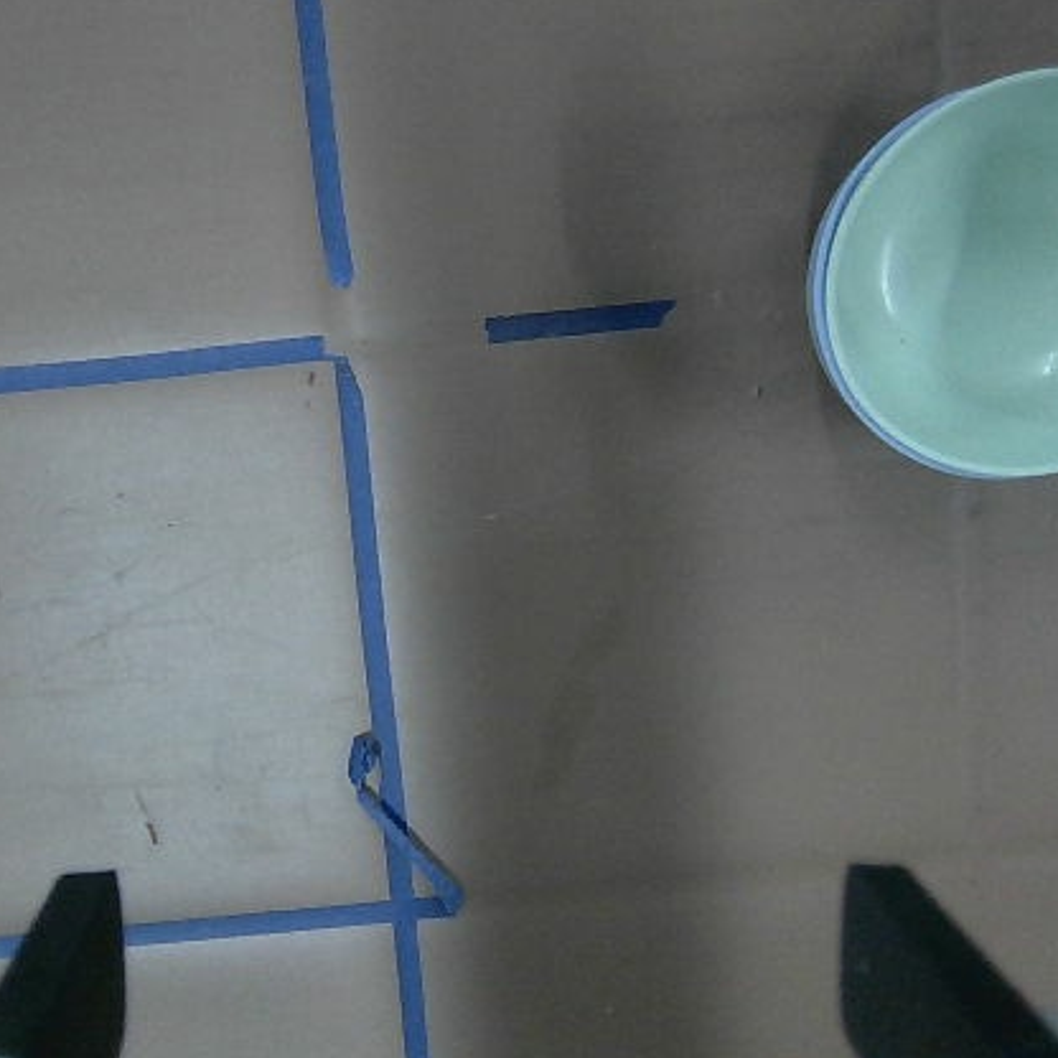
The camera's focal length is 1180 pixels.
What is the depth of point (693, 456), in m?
0.46
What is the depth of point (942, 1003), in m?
0.12
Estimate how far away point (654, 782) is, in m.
0.48
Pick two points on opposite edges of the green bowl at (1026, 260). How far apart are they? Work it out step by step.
Physical size ≈ 13.2 cm
Edges: (1005, 77), (1005, 479)
Size in pixels = 479 - 77 = 402 px
